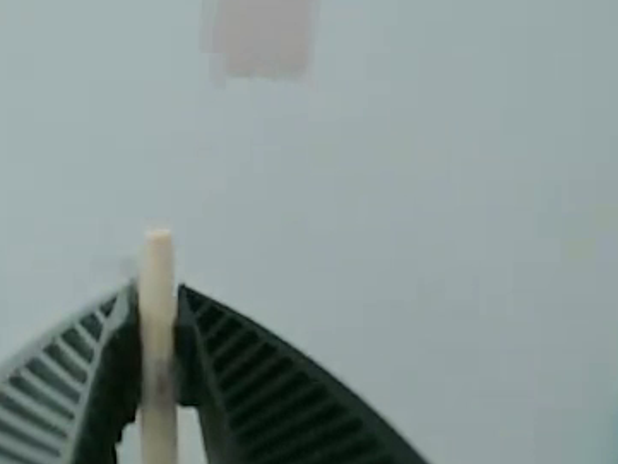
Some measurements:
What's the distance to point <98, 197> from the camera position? about 36 centimeters
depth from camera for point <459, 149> about 42 centimeters
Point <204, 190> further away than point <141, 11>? yes
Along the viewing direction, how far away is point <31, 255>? about 35 centimeters
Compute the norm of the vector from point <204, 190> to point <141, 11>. about 10 centimeters
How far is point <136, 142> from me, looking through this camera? about 35 centimeters
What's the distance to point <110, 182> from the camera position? about 36 centimeters
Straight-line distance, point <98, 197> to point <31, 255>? about 4 centimeters
